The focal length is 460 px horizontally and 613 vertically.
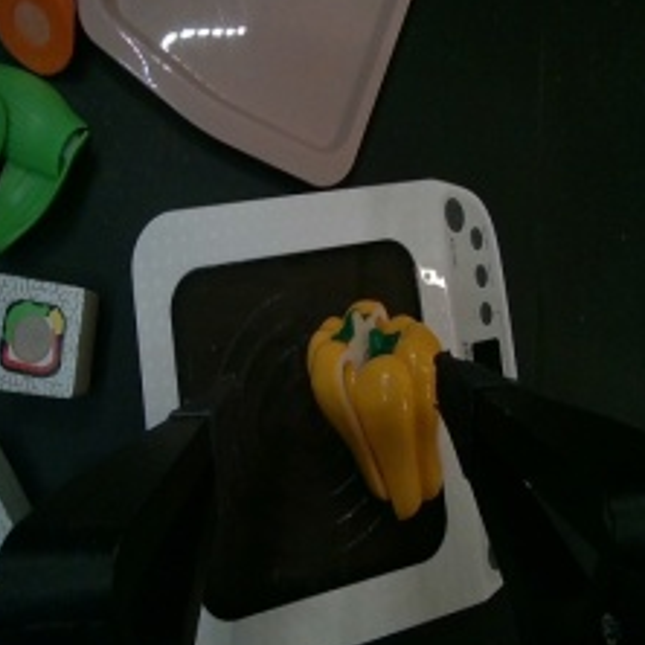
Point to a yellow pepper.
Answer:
(387, 419)

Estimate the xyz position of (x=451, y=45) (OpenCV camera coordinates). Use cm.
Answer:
(7.2, -11.6, 24.9)

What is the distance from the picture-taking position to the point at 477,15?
25.3 cm

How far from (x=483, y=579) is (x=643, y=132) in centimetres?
21.8

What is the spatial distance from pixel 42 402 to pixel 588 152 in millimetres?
303

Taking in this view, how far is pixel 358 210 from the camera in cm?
21.1

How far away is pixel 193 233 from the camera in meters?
0.197

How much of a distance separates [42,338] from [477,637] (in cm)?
23.1

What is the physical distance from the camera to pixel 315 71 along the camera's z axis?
0.232 metres

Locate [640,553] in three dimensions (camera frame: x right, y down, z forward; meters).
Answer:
(0.050, 0.027, 0.071)

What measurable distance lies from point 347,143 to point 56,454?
6.86 inches

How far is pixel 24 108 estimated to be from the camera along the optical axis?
0.664ft

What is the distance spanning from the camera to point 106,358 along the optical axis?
0.211m

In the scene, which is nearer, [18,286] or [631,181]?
[18,286]

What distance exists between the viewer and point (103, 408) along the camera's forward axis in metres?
0.210

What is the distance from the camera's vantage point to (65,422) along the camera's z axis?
8.15 inches

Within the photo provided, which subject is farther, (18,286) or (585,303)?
(585,303)

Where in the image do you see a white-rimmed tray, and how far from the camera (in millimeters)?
[172,260], 195 millimeters
